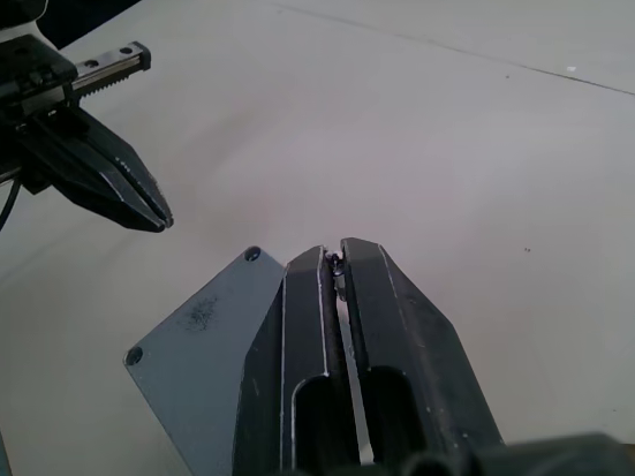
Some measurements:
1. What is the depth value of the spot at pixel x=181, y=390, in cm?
It's 15.5 cm away.
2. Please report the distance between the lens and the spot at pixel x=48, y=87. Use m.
Maybe 0.175 m.
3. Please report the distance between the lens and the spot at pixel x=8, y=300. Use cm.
Close to 27.8 cm.
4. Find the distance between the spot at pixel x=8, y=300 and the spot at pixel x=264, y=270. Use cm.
~20.0 cm
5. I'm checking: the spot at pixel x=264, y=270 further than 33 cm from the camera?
Nope.
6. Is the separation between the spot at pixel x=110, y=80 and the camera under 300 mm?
Yep.
